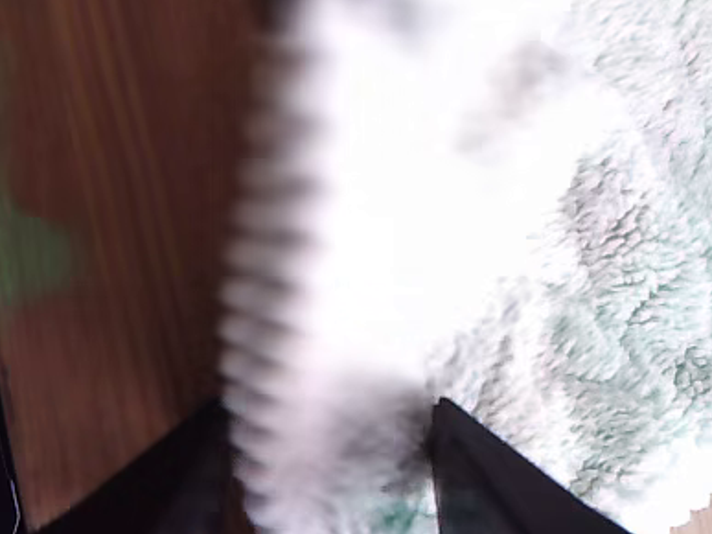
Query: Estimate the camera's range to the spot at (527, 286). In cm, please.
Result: I'd say 15.2 cm.
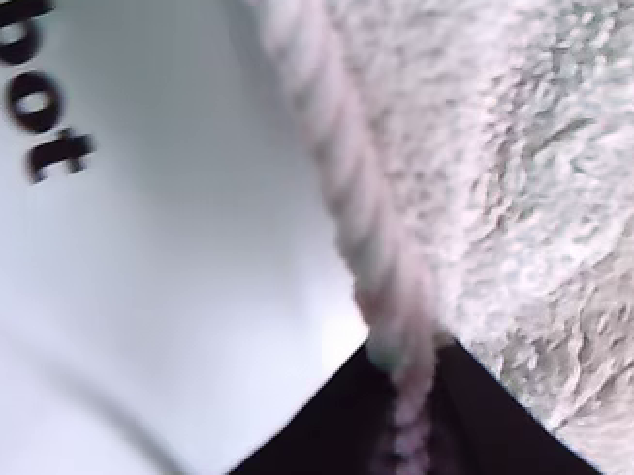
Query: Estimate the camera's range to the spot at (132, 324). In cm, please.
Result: I'd say 22.9 cm.
